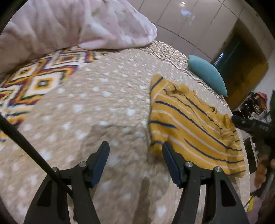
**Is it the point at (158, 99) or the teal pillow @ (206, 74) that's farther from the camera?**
teal pillow @ (206, 74)

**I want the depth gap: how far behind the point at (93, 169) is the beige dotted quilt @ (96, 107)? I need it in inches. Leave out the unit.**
4.0

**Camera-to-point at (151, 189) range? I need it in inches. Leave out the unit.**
4.7

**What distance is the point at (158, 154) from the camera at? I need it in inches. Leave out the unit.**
6.3

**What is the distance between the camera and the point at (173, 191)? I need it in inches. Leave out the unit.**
5.0

